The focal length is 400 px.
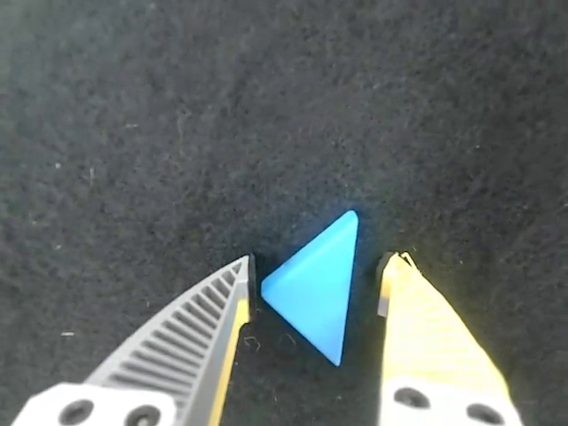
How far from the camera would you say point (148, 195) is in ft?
0.363

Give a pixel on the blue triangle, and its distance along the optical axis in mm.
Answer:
(314,286), 117 mm

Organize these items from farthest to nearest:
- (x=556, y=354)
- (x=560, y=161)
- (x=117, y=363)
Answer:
(x=556, y=354) > (x=560, y=161) > (x=117, y=363)

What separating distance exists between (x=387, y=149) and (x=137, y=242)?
0.074 m

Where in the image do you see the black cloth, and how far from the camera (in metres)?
(265, 107), 0.103 metres

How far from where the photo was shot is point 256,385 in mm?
134

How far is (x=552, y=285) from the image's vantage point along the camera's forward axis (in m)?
0.119

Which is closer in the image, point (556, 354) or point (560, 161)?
point (560, 161)

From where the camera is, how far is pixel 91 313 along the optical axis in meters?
0.123

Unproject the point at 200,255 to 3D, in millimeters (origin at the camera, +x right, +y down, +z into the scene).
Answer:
(-22, 14, 117)

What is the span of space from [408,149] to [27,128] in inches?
3.89

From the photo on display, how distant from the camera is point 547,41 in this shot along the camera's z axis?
0.097 meters

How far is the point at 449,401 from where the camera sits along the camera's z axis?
0.071 metres

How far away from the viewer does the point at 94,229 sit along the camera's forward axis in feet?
0.373

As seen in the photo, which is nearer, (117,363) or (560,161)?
(117,363)

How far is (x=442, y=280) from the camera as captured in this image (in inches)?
4.78

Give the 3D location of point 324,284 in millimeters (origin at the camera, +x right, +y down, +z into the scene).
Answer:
(14, 22, 117)

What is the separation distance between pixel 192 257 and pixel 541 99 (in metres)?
0.101

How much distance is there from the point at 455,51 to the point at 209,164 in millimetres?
67
